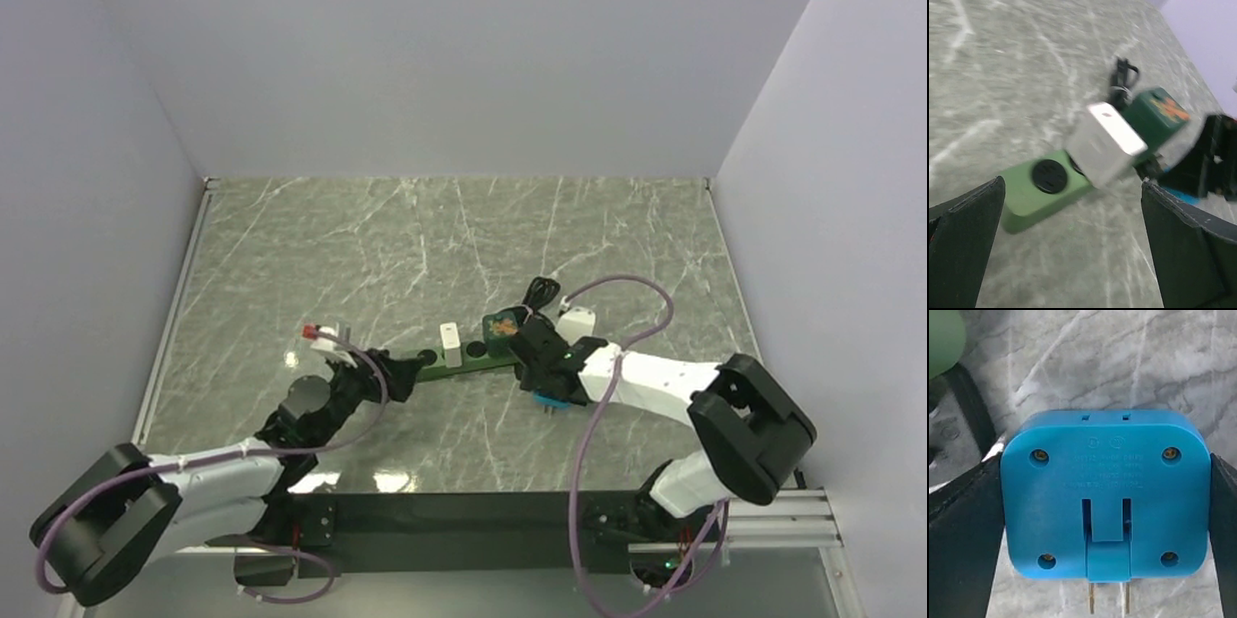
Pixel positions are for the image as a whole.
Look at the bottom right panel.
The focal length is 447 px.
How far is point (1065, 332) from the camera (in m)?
0.141
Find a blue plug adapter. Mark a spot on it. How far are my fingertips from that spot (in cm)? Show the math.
Where the fingertips would meet: pixel (1105, 468), depth ≈ 14.9 cm
Blue plug adapter: pixel (1105, 508), depth ≈ 13.5 cm
Forward = object depth − fingertip depth = 13.5 − 14.9 = -1.4 cm
Right of the fingertips ≈ 0.1 cm
Down from the fingertips ≈ 1.0 cm
Distance = √(forward² + right² + down²) = √((-1.4)² + 0.1² + 1.0²) = 1.7 cm
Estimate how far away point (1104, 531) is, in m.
0.137
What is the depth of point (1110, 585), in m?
0.167
